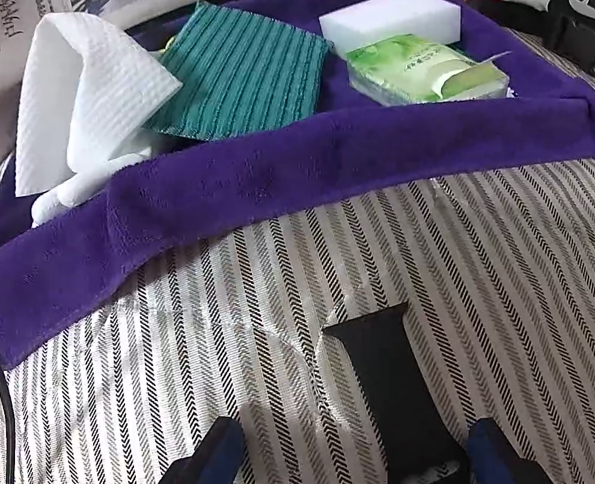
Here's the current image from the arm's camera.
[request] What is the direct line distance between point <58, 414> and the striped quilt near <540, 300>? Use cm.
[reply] 21.0
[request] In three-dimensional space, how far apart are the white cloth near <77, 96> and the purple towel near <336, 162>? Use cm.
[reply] 11.6
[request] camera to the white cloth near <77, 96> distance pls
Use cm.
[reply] 13.0
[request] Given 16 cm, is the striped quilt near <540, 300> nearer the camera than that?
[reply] Yes
